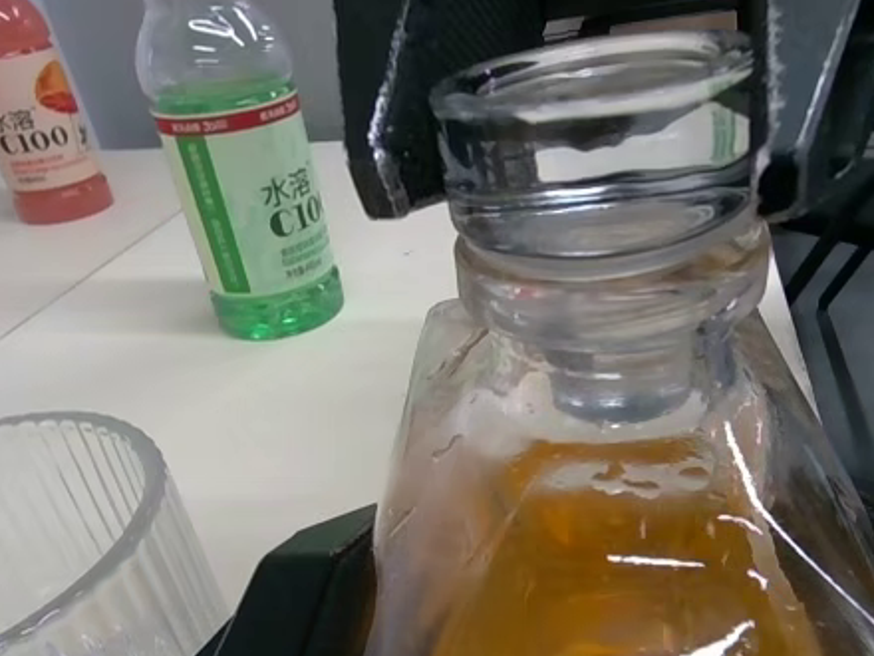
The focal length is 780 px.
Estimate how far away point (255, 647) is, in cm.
6.4
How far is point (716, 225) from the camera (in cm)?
6.7
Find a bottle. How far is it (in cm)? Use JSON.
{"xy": [215, 76], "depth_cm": 31.6}
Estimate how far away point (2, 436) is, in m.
0.149
